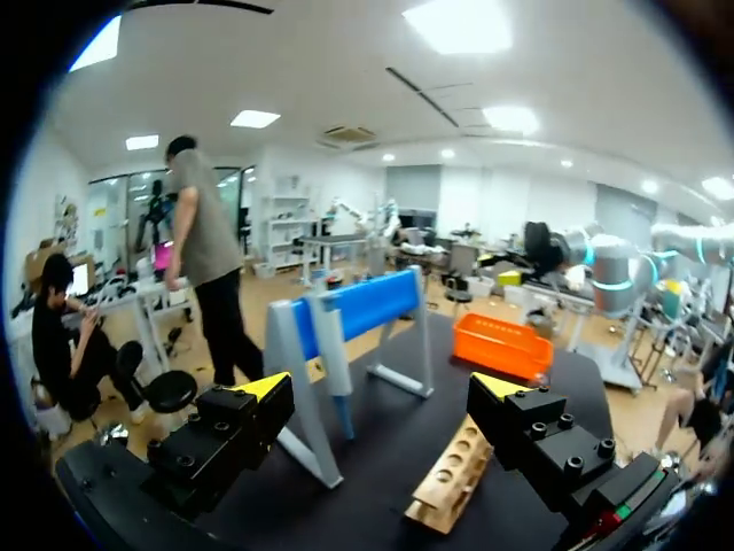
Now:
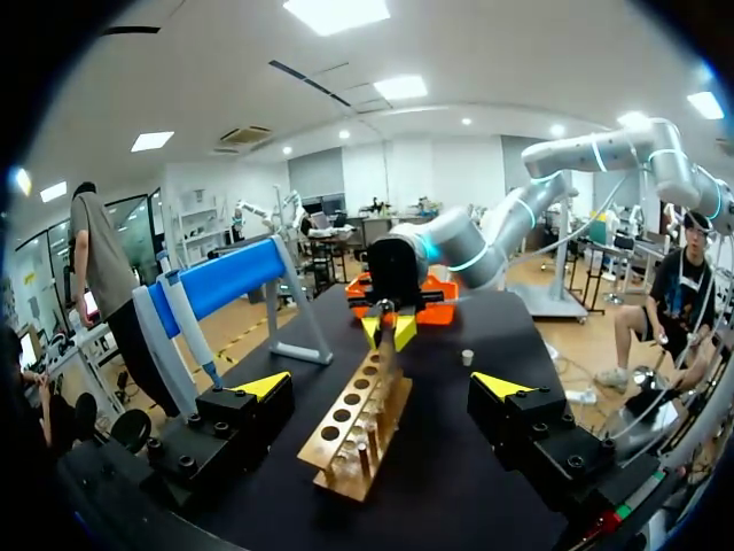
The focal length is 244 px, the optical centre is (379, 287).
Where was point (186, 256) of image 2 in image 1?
[269, 236]
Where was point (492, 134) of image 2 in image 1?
[589, 181]
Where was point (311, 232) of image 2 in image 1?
[404, 246]
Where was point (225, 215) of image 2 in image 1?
[316, 206]
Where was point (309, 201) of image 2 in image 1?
[401, 212]
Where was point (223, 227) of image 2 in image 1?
[312, 218]
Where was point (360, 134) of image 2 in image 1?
[462, 157]
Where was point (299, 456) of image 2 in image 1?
[416, 495]
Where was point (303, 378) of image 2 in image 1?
[402, 408]
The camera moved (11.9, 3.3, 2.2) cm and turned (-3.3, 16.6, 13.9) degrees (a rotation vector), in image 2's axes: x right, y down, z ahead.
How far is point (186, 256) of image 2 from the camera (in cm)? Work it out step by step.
In image 1: (269, 236)
Lens distortion: too large to triangulate
Estimated depth ≈ 328.3 cm
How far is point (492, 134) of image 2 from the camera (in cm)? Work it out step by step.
In image 1: (589, 181)
Lens distortion: too large to triangulate
Estimated depth ≈ 408.4 cm
